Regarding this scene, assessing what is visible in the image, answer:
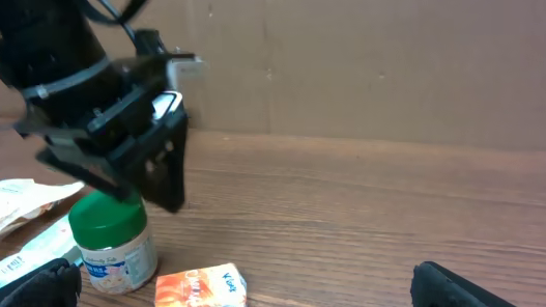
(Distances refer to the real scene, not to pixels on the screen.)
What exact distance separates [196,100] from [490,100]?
1.670 ft

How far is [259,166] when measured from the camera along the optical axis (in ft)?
1.754

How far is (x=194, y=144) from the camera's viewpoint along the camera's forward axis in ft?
2.027

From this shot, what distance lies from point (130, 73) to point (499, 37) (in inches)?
20.49

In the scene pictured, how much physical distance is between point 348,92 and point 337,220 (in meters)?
0.262

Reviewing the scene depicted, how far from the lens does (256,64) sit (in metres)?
0.606

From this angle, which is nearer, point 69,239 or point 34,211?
point 69,239

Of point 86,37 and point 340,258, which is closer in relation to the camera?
point 86,37

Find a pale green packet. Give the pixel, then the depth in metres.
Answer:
(26, 259), 0.327 metres

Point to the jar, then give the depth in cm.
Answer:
(111, 241), 28.2 cm

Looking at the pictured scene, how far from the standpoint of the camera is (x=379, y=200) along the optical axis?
1.458 ft

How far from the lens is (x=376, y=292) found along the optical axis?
31.4 cm

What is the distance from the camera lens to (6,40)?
0.168m

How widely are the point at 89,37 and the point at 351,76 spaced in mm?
456

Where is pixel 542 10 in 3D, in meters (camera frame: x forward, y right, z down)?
(0.479, 0.366, -0.194)

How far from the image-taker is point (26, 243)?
1.246 feet

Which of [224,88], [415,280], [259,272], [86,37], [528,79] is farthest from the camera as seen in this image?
[224,88]

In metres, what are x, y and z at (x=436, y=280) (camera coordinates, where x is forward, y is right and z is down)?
(0.088, 0.041, 0.032)

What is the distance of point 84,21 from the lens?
19.2cm
